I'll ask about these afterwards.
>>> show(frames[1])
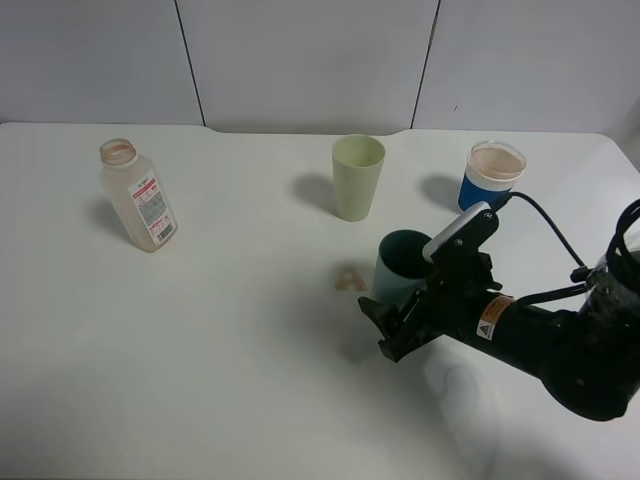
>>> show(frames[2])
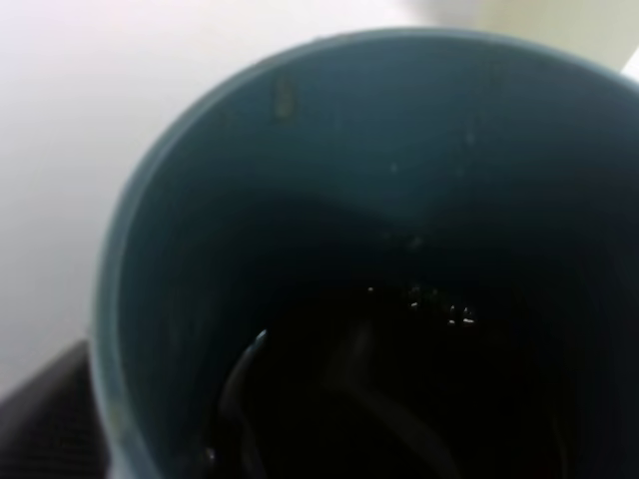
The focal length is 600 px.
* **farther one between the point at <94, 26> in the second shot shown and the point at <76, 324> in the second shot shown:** point at <94, 26> in the second shot shown
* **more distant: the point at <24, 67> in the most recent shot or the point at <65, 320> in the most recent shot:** point at <24, 67> in the most recent shot
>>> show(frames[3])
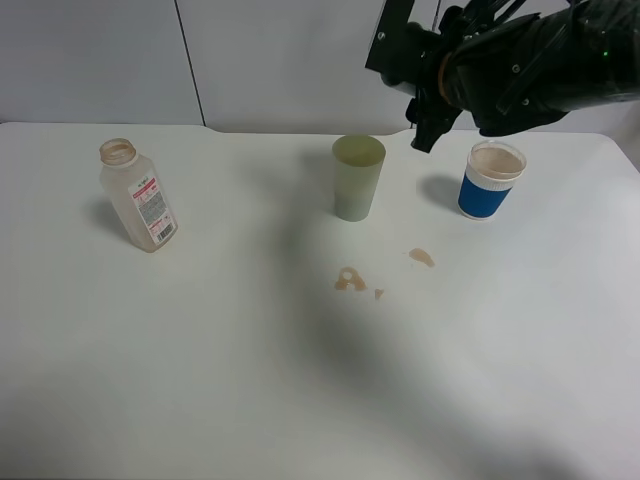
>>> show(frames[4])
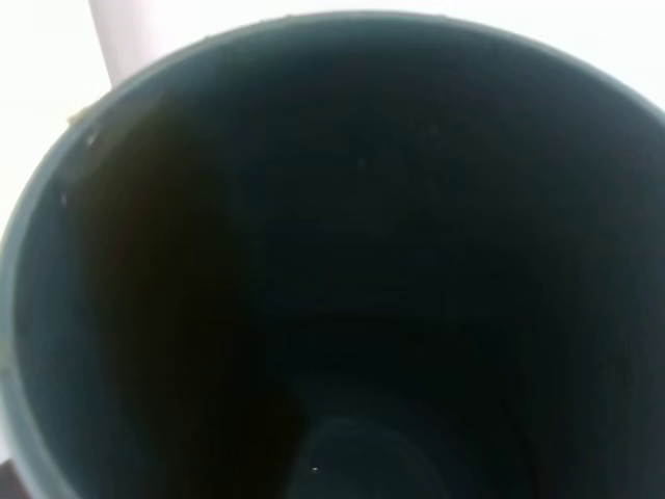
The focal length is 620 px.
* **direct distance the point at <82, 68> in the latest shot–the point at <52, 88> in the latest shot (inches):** 0.7
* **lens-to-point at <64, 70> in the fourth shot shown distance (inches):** 10.4
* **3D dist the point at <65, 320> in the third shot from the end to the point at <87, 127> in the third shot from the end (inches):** 2.4
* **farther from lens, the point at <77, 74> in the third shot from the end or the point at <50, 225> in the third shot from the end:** point at <77, 74> in the third shot from the end
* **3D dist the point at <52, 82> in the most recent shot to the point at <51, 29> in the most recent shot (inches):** 0.8
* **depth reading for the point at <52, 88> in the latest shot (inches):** 10.2
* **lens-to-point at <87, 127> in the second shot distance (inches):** 6.7
